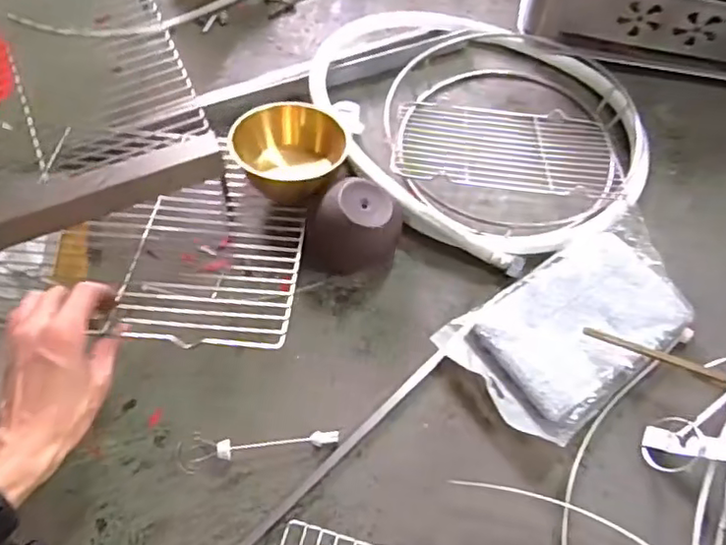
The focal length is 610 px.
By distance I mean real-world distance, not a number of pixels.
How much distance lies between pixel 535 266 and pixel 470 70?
0.301 m

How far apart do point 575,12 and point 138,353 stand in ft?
2.117

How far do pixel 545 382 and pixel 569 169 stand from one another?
0.807 feet

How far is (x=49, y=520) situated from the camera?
541 millimetres

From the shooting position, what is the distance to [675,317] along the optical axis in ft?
1.995

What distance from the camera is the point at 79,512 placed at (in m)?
0.548

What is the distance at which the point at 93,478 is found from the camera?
1.844ft

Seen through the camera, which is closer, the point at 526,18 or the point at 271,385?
the point at 271,385

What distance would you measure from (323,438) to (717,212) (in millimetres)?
510

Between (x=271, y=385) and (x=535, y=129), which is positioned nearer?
(x=271, y=385)

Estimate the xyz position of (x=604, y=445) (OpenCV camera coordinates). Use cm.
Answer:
(22.7, 16.2, 57.0)

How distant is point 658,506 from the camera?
0.539m

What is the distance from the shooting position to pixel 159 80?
0.691m

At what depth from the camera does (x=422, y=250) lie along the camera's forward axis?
67.6 cm

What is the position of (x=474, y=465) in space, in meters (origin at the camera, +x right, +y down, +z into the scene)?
(0.104, 0.180, 0.567)

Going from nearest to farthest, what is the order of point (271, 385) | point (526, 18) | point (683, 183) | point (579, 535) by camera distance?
point (579, 535), point (271, 385), point (683, 183), point (526, 18)

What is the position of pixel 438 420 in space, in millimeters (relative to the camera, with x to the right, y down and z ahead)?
(73, 143, 586)

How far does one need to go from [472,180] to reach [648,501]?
0.343m

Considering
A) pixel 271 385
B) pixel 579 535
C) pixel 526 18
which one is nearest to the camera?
pixel 579 535

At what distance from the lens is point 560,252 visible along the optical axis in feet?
2.098

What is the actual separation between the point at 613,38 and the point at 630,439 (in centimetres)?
48.8

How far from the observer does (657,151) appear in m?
0.729
